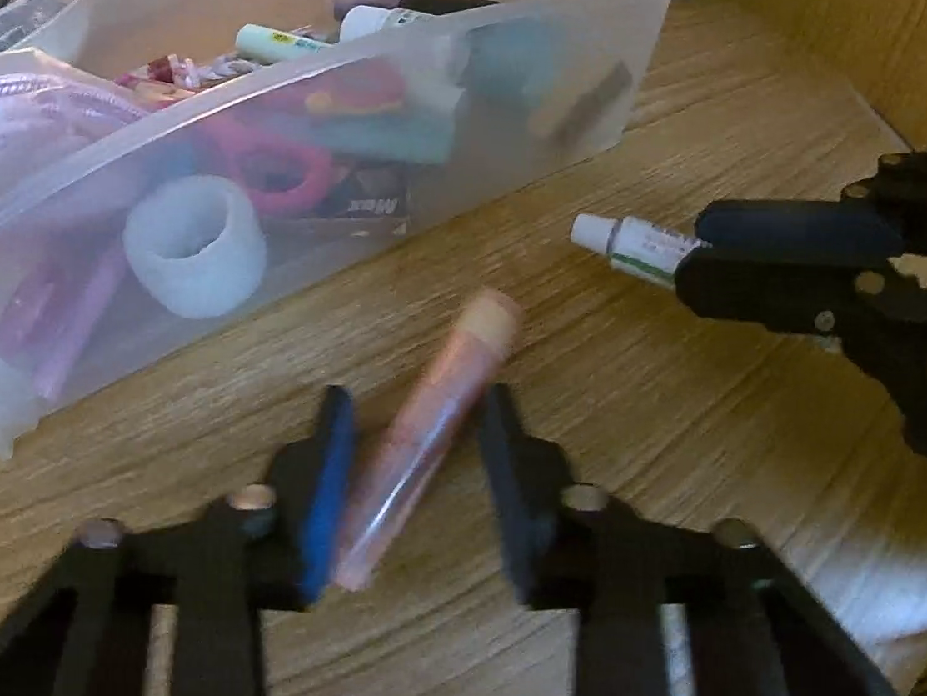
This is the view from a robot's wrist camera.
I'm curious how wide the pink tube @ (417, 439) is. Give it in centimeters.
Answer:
1.4 centimeters
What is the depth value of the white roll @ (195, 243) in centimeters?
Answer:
Around 11.0 centimeters.
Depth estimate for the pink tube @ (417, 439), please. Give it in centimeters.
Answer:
Estimated at 11.5 centimeters.
